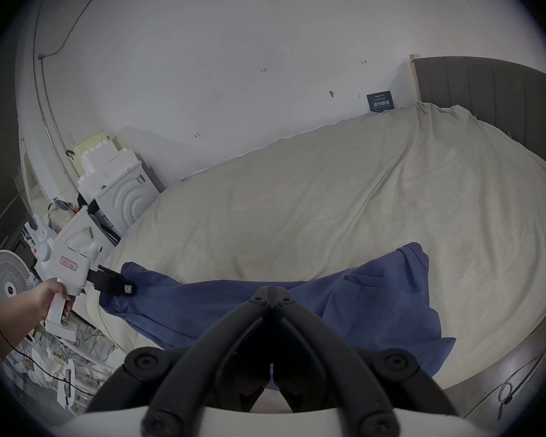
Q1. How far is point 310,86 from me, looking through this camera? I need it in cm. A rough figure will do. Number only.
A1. 90

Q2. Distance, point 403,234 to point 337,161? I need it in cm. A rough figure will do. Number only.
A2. 35

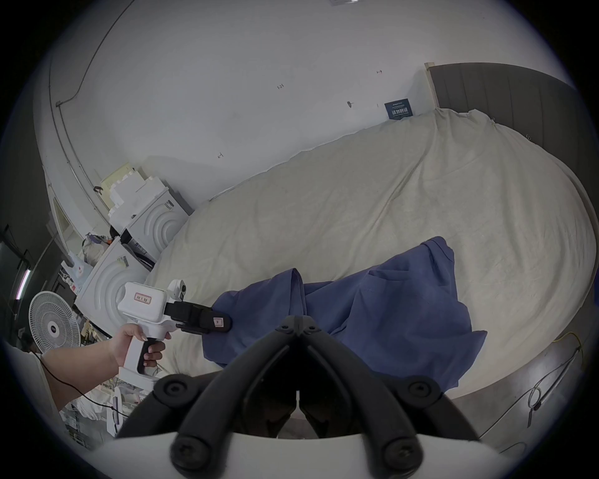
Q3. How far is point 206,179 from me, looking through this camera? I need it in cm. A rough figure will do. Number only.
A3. 132

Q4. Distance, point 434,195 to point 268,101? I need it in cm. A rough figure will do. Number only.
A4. 110

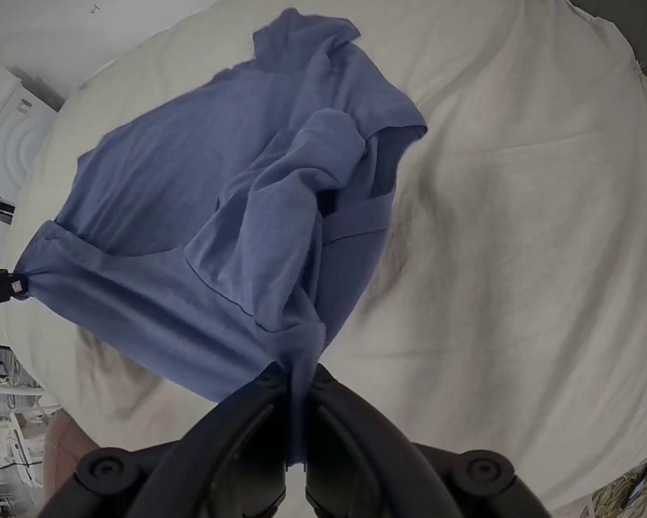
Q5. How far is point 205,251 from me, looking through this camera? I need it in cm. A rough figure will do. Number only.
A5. 21

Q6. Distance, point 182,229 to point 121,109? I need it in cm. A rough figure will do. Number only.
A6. 44

